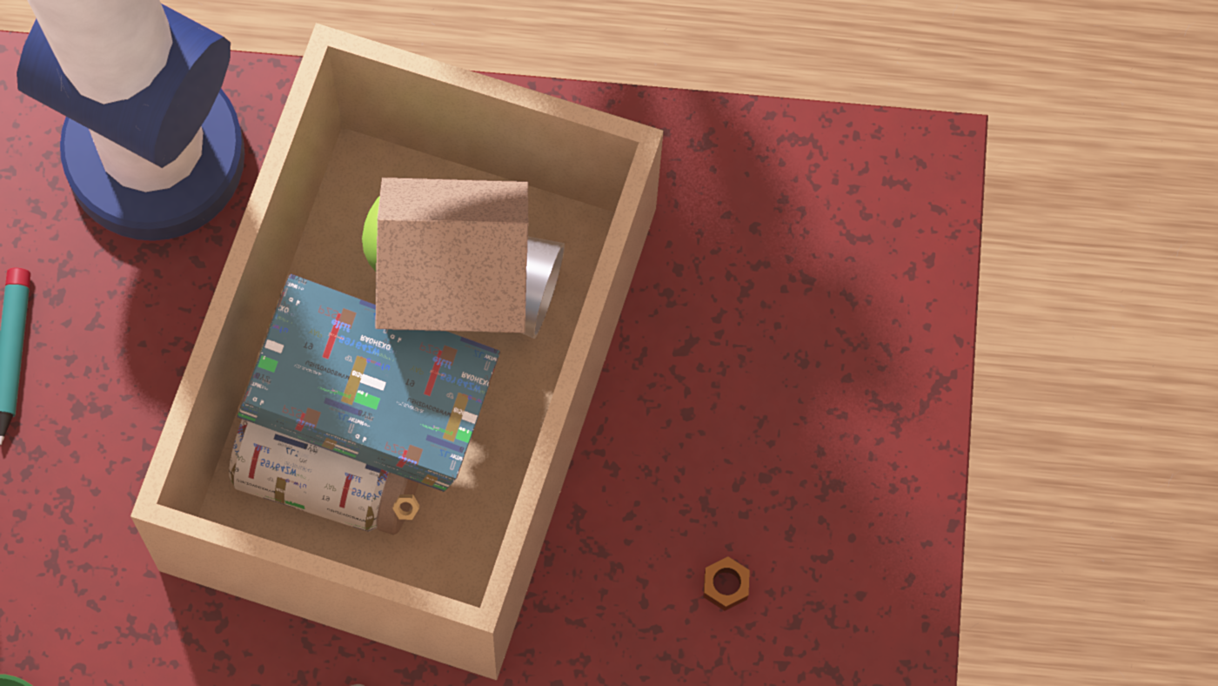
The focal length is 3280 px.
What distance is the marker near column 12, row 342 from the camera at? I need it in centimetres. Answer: 243 cm.
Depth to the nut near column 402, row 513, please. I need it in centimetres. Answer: 234 cm.
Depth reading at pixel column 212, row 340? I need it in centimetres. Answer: 227 cm.
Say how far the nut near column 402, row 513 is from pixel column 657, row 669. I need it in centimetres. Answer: 22 cm.
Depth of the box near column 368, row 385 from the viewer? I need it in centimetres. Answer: 228 cm.
